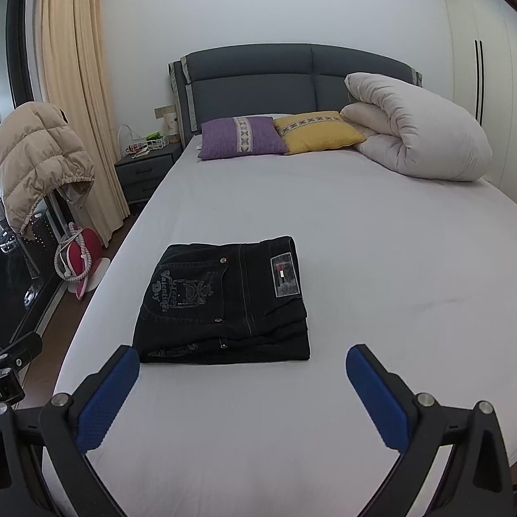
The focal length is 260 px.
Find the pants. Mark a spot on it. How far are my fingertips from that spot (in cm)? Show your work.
Where the fingertips would meet: at (243, 343), depth ~ 12.9 cm
Pants: at (225, 304), depth ~ 38.3 cm
Forward = object depth - fingertip depth = 38.3 - 12.9 = 25.4 cm
Right of the fingertips ~ -2.6 cm
Down from the fingertips ~ 1.0 cm
Distance = sqrt(forward**2 + right**2 + down**2) = sqrt(25.4**2 + (-2.6)**2 + 1.0**2) = 25.6 cm
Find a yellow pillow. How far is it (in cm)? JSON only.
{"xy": [317, 131], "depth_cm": 106.0}
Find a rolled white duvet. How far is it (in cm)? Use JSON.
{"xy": [418, 127], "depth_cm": 65.2}
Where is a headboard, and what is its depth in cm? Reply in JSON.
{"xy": [262, 82], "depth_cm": 145.9}
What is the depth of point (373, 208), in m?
0.609
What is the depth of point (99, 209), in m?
1.499
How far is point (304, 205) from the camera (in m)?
0.642
